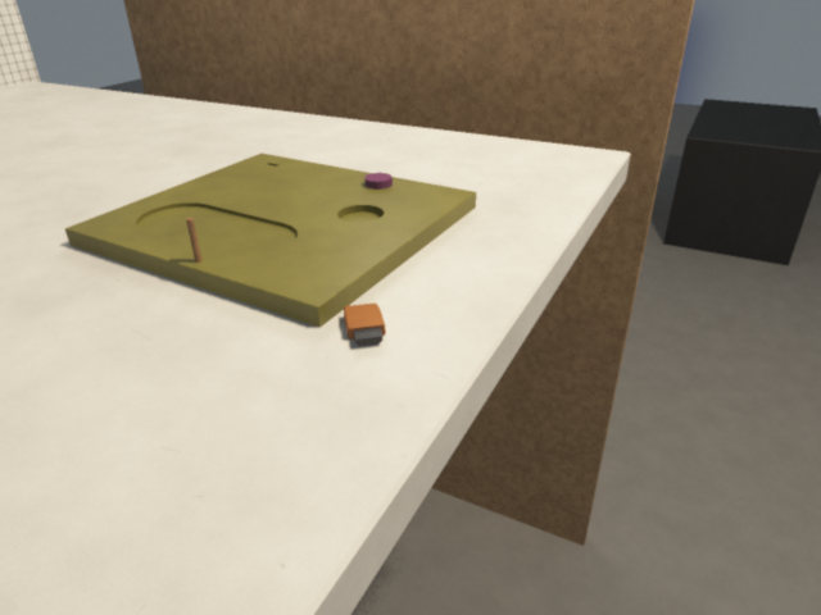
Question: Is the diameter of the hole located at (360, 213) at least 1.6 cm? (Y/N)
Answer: Y

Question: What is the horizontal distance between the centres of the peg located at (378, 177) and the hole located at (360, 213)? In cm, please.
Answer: 6.0 cm

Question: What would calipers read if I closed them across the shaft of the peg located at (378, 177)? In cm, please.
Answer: 2.2 cm

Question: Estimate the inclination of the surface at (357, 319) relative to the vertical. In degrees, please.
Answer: 90°

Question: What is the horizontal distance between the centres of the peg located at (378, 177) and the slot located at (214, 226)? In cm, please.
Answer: 13.5 cm

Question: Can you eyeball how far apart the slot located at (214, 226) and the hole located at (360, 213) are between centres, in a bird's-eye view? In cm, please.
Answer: 10.0 cm

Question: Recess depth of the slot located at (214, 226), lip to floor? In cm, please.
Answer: 0.3 cm

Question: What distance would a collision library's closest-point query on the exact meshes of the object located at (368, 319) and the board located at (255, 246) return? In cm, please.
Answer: 0.5 cm

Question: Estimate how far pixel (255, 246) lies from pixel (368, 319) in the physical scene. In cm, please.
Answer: 11.7 cm

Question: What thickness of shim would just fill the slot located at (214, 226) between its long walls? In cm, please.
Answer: 5.4 cm

